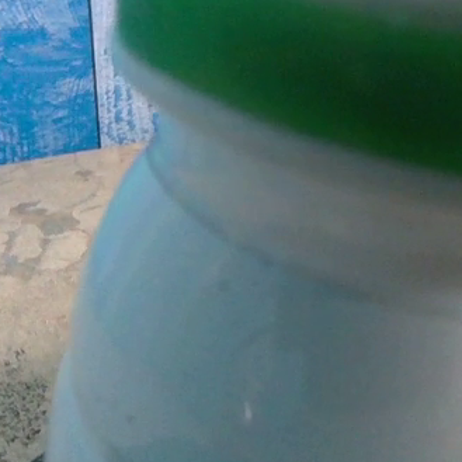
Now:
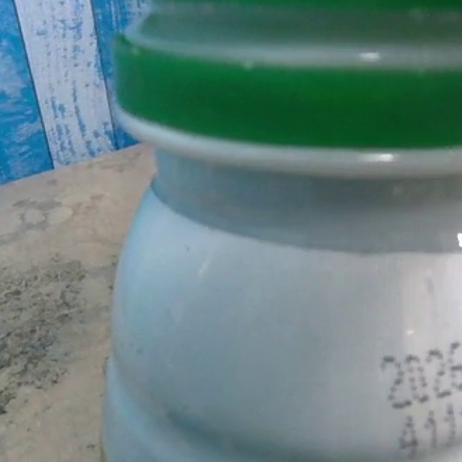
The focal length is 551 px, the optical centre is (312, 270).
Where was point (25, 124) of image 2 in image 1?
[69, 79]
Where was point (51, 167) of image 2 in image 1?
[96, 144]
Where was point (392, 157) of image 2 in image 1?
moved
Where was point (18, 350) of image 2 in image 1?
out of view
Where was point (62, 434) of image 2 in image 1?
out of view
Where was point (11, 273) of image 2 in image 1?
out of view
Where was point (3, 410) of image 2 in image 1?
out of view
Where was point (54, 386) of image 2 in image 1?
out of view
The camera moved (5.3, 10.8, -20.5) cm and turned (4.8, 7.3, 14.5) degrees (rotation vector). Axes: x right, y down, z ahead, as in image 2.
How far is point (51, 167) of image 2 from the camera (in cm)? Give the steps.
Match in image 1: (96, 144)
Lens distortion: small
Without the rotation = (96, 144) rotated by (-4.8, -7.3, -14.5) degrees = (-7, 255)
Disparity in y = 255 - 167 = 88 px
Pixels from centre = 255 - 270 = -15 px
Depth = (focal length * move down - pixels from centre * move ahead) / disparity = (551 * 10.8 - (-15) * (-20.5)) / 88 = (5950.8 - 307.5) / 88 = 5643.3 / 88 = 64.1 cm
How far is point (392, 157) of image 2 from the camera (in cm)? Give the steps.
Match in image 1: it moved, so can't triangulate
Estimated depth: about 4.8 cm
